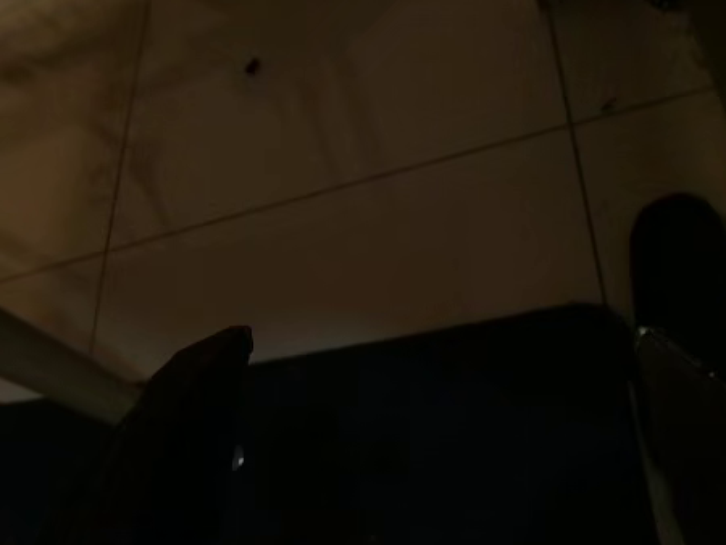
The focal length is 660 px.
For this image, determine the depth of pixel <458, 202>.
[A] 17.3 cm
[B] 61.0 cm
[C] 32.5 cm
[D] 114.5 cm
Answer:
[B]
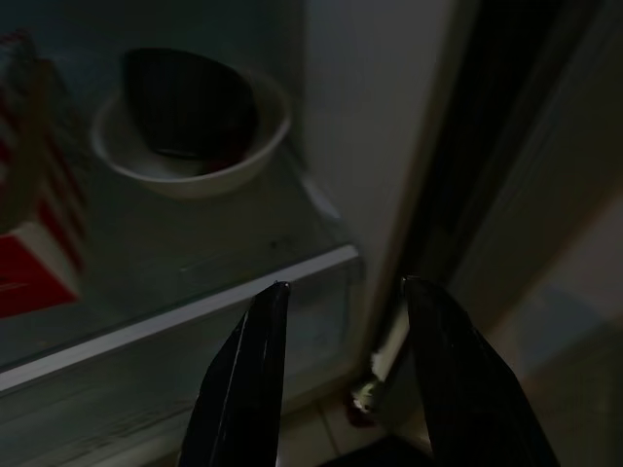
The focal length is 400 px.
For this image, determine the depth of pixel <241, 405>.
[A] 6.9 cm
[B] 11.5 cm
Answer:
[A]
